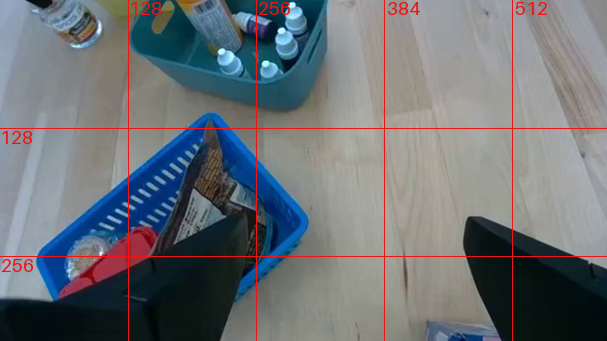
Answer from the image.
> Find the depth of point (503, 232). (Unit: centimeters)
8.9 centimetres
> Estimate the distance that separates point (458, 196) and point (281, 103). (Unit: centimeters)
15.5 centimetres
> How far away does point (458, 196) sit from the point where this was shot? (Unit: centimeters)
25.9 centimetres
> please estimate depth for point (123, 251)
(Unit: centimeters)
20.5 centimetres
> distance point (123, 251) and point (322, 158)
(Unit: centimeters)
15.4 centimetres
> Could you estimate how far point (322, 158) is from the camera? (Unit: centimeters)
29.2 centimetres
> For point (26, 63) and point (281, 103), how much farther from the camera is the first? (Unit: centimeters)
10.8 centimetres
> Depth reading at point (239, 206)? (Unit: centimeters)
23.7 centimetres
